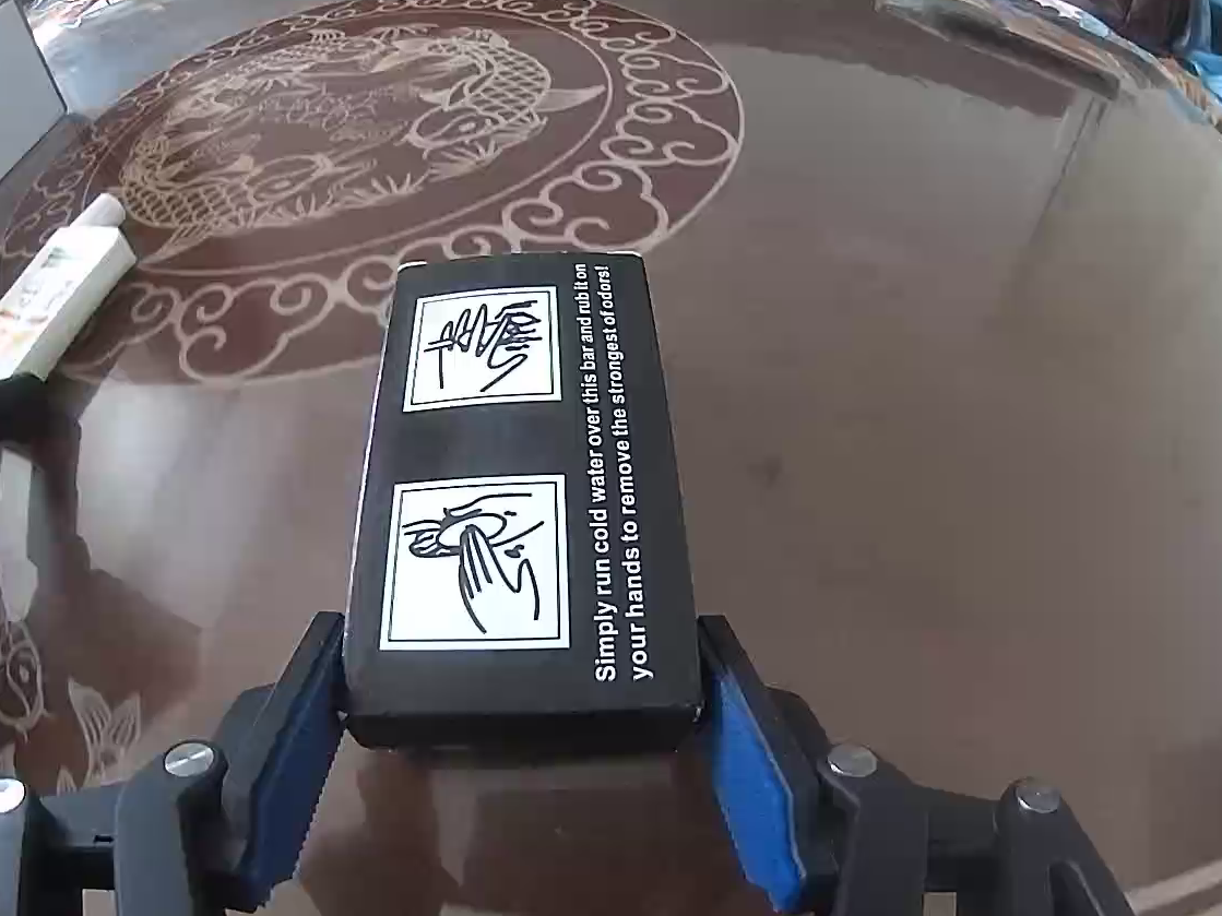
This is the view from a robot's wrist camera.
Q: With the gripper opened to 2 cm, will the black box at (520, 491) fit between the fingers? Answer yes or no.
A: no
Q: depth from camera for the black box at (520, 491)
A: 11.1 cm
